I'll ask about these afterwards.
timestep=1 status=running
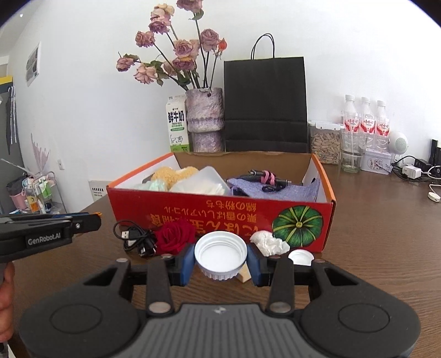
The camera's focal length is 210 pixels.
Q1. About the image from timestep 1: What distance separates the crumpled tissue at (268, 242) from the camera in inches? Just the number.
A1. 8.9

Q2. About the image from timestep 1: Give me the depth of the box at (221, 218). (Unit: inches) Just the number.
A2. 9.8

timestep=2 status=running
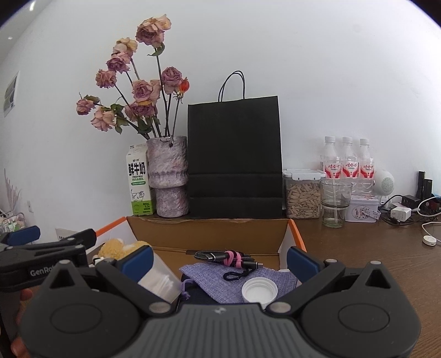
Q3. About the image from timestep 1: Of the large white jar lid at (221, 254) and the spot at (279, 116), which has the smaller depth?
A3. large white jar lid at (221, 254)

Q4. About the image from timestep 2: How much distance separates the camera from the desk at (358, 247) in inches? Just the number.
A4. 13.3

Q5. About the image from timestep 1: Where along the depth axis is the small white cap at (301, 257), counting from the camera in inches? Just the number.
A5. 8.5

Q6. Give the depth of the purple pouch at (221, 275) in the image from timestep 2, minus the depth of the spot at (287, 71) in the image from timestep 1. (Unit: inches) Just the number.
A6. -9.3

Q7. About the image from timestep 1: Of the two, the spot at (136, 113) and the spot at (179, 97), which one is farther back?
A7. spot at (136, 113)

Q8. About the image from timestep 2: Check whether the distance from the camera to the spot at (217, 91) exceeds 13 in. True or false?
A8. True.

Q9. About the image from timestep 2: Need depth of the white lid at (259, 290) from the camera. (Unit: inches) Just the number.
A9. 8.3

